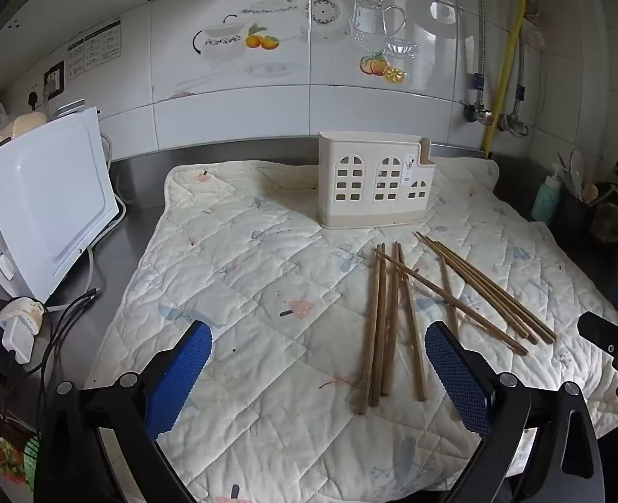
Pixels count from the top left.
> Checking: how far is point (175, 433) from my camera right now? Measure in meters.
It's roughly 0.159m from the lens.
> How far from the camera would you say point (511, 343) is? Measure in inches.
8.7in.
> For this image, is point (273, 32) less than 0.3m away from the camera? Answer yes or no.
no
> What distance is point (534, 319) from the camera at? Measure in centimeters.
I'd estimate 23.6cm.
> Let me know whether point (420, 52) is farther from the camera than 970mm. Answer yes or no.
no
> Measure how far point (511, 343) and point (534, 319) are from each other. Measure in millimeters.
Roughly 63mm.
